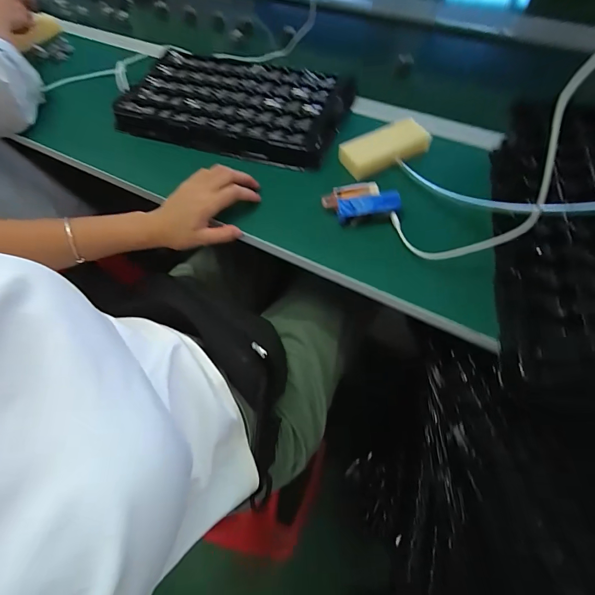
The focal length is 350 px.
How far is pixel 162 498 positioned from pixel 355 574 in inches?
24.68

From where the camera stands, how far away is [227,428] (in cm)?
37.2

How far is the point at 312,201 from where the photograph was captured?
1.600ft

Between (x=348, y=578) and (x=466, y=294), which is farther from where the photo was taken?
(x=348, y=578)

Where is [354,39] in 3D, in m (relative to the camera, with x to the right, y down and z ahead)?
(0.123, -0.560, 0.770)

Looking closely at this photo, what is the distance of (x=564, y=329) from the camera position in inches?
13.38

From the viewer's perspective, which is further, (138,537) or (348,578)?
(348,578)

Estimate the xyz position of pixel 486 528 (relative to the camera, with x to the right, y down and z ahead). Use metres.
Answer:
(0.308, 0.378, 0.578)

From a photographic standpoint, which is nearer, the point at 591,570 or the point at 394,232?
the point at 394,232

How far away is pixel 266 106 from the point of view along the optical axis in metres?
0.561

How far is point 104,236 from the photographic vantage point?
0.445 meters

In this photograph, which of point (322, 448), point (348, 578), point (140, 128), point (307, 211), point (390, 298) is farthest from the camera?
point (322, 448)

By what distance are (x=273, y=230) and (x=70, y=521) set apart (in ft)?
1.251

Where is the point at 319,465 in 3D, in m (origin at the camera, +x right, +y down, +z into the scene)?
(0.050, 0.387, 0.817)

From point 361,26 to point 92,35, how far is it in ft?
1.928

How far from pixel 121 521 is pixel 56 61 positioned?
905 mm

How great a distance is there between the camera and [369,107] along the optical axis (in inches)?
22.81

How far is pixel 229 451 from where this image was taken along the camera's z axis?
363mm

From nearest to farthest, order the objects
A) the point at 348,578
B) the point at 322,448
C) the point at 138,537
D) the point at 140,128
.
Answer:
the point at 138,537, the point at 140,128, the point at 348,578, the point at 322,448

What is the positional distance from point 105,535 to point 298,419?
1.039 ft

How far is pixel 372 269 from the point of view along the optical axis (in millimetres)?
457

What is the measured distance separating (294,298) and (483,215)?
30.2cm

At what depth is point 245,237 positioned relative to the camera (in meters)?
0.475
